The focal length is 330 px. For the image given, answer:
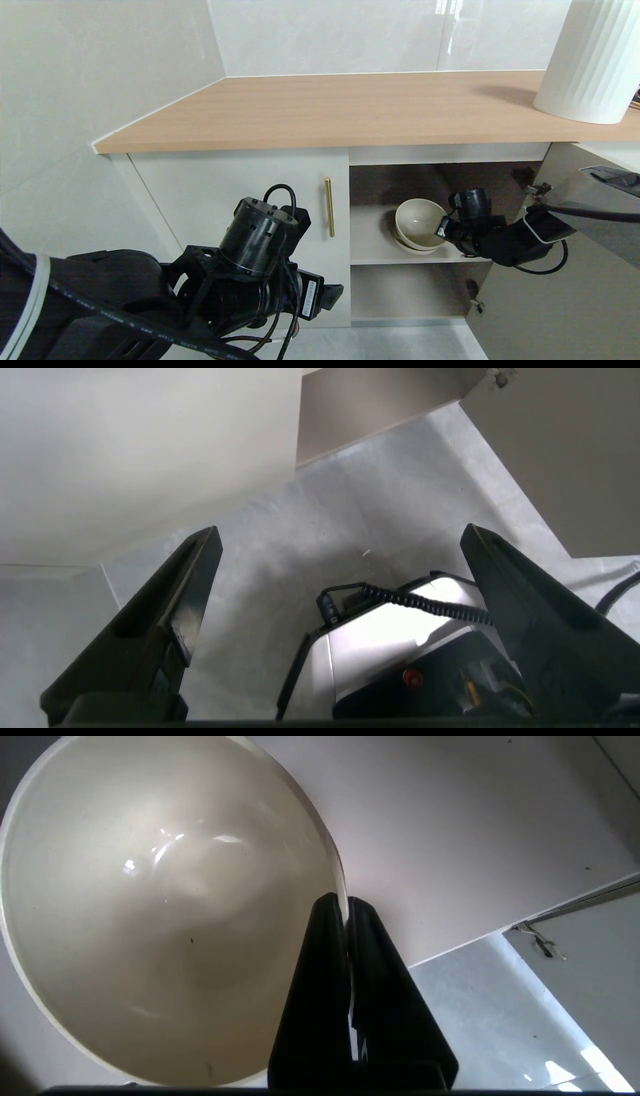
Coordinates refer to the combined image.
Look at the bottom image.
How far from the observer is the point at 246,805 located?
0.521 feet

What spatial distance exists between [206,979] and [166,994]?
0.069ft

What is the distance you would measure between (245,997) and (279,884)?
62 mm

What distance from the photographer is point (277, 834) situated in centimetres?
16.1

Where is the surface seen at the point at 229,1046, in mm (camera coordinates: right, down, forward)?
(-42, 62, 154)

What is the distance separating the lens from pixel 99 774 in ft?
0.455

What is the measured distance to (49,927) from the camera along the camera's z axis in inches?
5.82

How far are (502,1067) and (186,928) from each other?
47.4cm

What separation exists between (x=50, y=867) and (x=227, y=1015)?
10.7 cm

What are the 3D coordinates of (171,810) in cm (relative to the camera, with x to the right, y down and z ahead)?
(-7.5, -5.3, 16.4)

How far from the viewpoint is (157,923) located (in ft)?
0.580

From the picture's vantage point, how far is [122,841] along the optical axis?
164mm

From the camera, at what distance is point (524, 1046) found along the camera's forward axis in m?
0.452

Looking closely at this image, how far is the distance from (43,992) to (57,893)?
0.147 ft

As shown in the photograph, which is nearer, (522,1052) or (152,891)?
(152,891)

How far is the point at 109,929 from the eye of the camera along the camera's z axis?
0.541 feet

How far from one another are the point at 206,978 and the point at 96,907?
65 mm

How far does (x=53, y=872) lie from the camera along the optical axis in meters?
0.148

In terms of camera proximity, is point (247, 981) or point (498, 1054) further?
point (498, 1054)

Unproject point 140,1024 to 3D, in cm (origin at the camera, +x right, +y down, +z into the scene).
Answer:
(-8.6, 5.3, 15.6)
